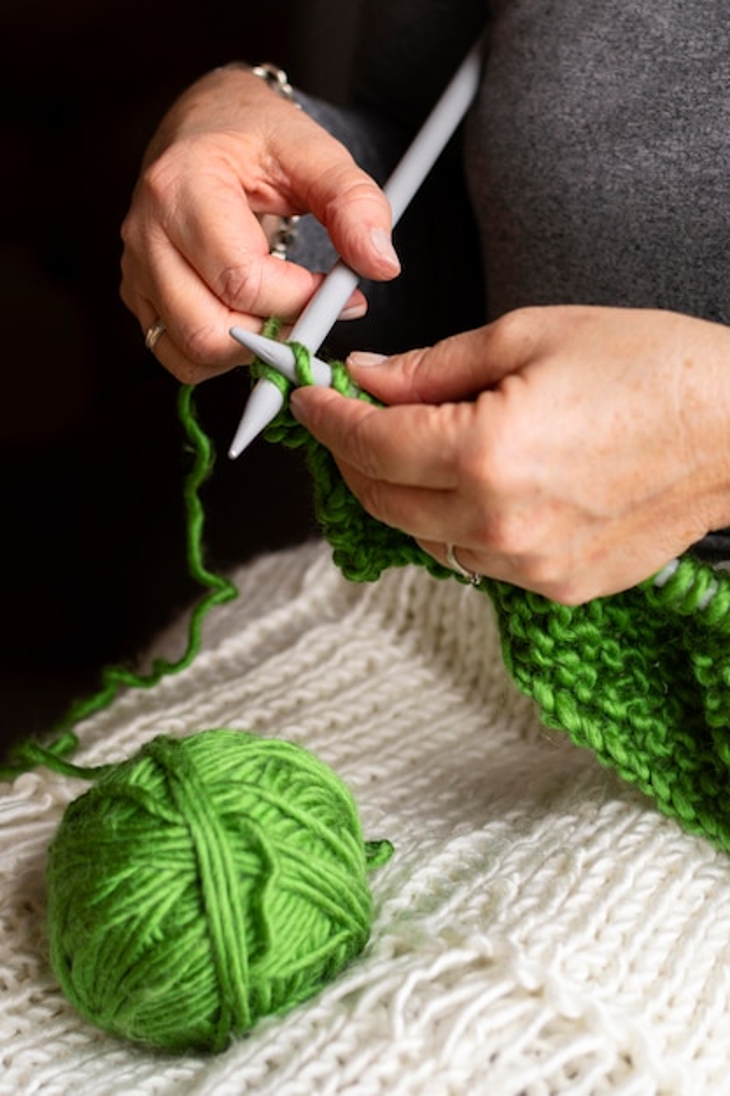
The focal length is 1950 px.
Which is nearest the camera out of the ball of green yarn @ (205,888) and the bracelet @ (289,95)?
The ball of green yarn.

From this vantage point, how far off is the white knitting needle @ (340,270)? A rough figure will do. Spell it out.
Five hundred eighty-seven millimetres.

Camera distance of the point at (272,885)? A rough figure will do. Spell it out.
Five hundred eleven millimetres.

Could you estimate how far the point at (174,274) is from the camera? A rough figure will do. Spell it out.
Six hundred six millimetres.

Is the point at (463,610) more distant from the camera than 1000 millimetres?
No.

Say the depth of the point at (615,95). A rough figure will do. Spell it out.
Six hundred thirty-five millimetres.

